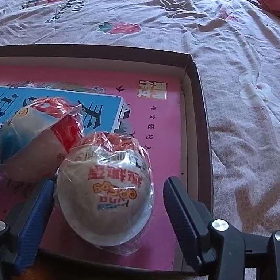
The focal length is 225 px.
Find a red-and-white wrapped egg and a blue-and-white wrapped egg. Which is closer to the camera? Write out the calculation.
Red-and-white wrapped egg: at (109, 189), depth ~ 9.5 cm
Blue-and-white wrapped egg: at (36, 138), depth ~ 12.6 cm
Comparison: 9.5 < 12.6
Closer: red-and-white wrapped egg
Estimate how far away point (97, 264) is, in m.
0.088
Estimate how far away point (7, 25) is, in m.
0.396
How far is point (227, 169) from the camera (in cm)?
16.4
